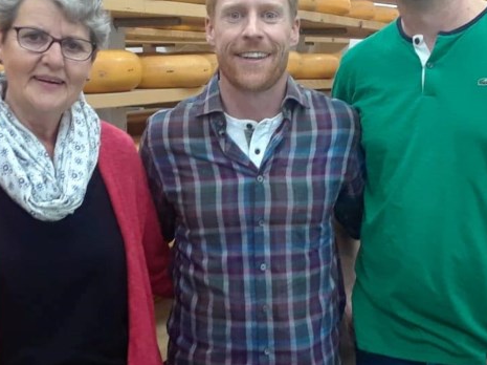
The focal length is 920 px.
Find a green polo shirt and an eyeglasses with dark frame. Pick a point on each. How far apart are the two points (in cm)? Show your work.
Green polo shirt: pixel (465, 180), depth ≈ 163.5 cm
Eyeglasses with dark frame: pixel (47, 40), depth ≈ 151.1 cm
Gap across the image ≈ 75.5 cm
Depth gap = 163.5 - 151.1 = 12.4 cm
Total distance = √(gap across the image² + depth gap²) = √(75.5² + 12.4²) = 76.5 cm
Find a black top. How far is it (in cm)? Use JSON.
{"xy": [56, 341], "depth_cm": 151.0}
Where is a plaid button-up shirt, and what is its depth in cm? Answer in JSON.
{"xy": [257, 271], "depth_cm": 161.5}
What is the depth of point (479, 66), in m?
1.63
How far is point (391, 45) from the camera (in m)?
1.75
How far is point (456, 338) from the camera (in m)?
1.67
